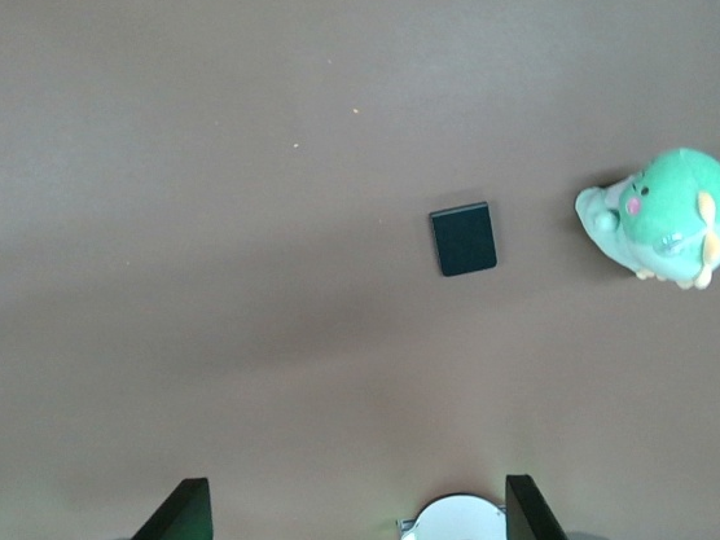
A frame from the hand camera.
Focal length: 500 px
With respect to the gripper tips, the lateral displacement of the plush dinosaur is 26.8 centimetres right.
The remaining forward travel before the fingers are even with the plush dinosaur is 30.3 centimetres.
